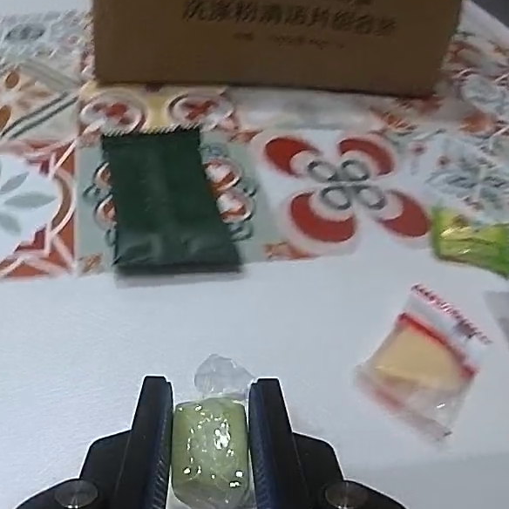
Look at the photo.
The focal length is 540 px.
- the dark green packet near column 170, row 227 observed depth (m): 0.227
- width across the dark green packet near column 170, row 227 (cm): 4.5
